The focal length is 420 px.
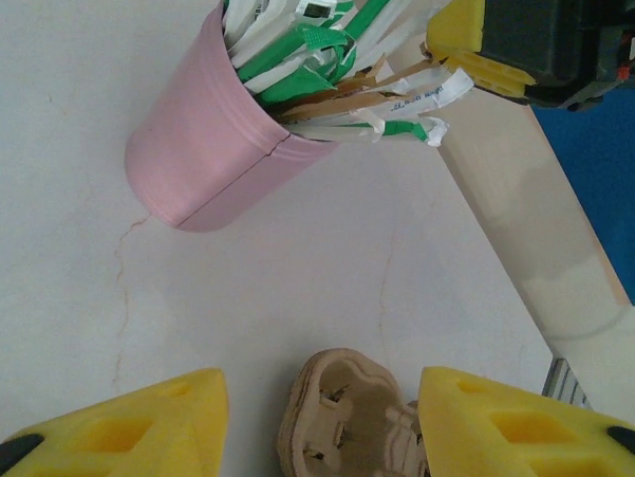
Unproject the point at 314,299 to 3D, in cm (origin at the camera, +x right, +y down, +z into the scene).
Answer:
(-0.3, 5.7, 38.9)

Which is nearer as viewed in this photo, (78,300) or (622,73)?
(622,73)

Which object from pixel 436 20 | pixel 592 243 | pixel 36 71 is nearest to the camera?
pixel 436 20

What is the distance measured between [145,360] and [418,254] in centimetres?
33.9

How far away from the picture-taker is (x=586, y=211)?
0.571 meters

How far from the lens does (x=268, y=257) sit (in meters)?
0.370

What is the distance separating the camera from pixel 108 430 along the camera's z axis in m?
0.071

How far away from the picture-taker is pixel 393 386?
34.0 cm

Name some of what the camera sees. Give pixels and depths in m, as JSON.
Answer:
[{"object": "cardboard carrier", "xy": [348, 429], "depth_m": 0.347}]

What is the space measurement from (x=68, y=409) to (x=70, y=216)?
122 millimetres

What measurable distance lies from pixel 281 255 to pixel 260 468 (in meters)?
0.171

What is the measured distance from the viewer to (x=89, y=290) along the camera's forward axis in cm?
27.2

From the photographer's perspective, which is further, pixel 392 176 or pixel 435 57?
pixel 392 176

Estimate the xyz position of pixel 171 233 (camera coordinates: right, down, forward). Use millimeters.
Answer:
(-112, -4, 319)

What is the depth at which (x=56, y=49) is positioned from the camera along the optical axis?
0.302 m

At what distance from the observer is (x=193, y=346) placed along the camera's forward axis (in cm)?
30.5

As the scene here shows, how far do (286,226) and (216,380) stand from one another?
310 mm

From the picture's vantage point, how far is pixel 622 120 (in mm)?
505
